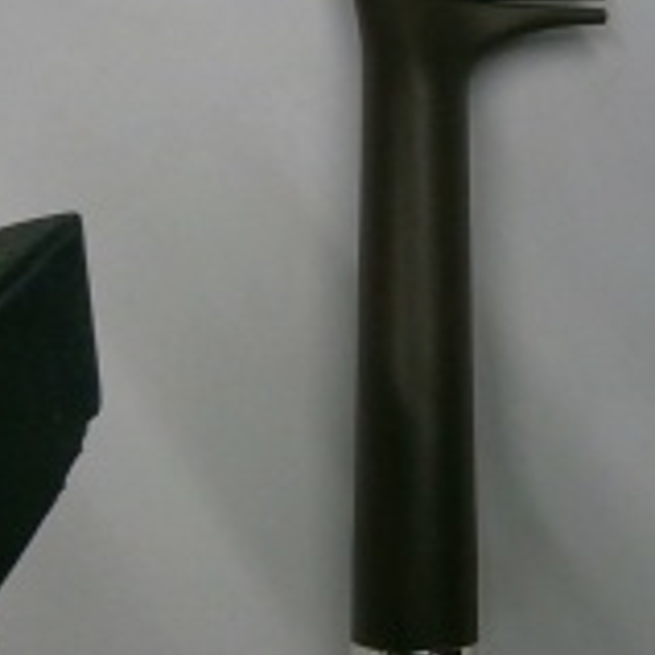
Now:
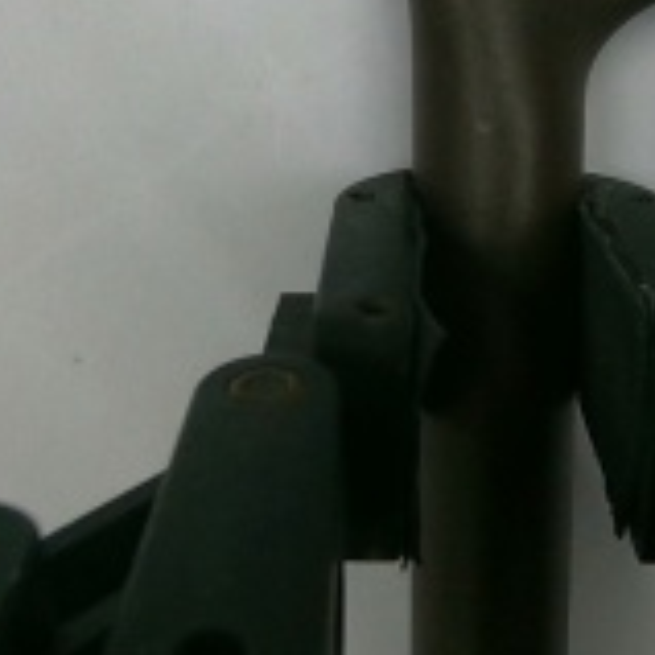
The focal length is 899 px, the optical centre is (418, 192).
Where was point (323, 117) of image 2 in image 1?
[309, 127]
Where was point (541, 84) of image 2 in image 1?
[443, 73]
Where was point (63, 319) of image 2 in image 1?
[122, 270]
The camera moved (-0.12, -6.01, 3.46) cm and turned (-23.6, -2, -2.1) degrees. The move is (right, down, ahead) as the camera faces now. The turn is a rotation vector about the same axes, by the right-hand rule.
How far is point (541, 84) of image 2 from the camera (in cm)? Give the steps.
In image 1: (443, 73)
Lens distortion: small
Without the rotation = (443, 73) rotated by (23.6, 2, 2.1) degrees = (494, -350)
Parallax in y = -350 - 84 = -434 px
Pixels from centre = -350 - 192 = -542 px
Depth = (focal length * move down - pixels from centre * move ahead) / parallax = (899 * (-6.01) - (-542) * 3.46) / (-434) = (-5402.99 - (-1875.32)) / (-434) = -3527.67 / (-434) = 8.1 cm
